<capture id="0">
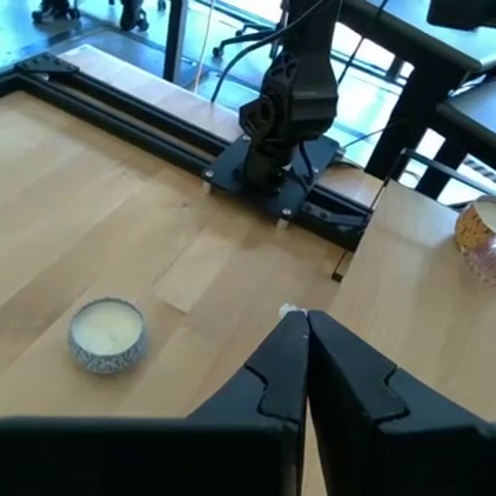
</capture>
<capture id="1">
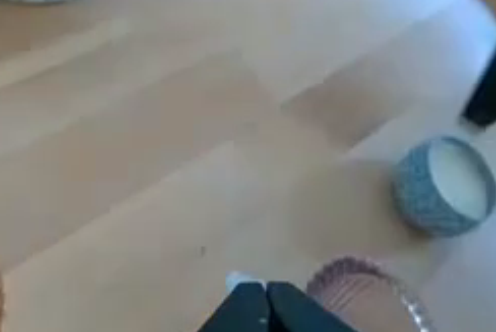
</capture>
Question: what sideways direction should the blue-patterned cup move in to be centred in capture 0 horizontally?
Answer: Right

